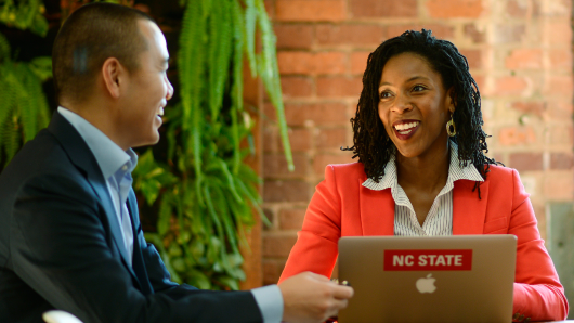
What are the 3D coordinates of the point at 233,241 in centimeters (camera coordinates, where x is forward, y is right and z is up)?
(238, -18, -27)

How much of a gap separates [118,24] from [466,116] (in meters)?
1.05

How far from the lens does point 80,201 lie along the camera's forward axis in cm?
127

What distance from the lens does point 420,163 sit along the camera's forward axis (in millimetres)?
2058

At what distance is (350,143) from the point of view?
8.44 feet

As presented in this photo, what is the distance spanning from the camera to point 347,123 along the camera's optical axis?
256 cm

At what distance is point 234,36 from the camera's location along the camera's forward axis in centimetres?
230

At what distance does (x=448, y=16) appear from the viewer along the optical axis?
8.32 feet

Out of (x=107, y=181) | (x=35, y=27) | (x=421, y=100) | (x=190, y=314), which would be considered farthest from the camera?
(x=35, y=27)

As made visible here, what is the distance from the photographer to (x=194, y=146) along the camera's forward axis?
2288 mm

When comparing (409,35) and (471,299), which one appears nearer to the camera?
(471,299)

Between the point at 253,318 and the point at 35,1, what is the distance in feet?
5.27

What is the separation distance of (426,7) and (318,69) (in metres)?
0.47

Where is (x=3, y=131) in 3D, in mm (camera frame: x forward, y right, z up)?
(2263, -910, 96)

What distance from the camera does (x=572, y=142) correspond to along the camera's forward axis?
2.53 meters

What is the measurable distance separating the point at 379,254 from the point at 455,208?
659 mm

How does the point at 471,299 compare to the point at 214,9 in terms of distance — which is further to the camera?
the point at 214,9

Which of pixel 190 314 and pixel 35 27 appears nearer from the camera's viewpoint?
pixel 190 314

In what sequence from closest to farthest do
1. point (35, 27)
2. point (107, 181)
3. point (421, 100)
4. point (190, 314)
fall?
point (190, 314)
point (107, 181)
point (421, 100)
point (35, 27)

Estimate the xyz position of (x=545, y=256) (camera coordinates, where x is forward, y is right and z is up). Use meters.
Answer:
(1.75, 0.67, -0.24)

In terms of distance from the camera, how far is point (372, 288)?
134 centimetres

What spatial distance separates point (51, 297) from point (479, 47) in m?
1.83

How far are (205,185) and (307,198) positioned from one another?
17.0 inches
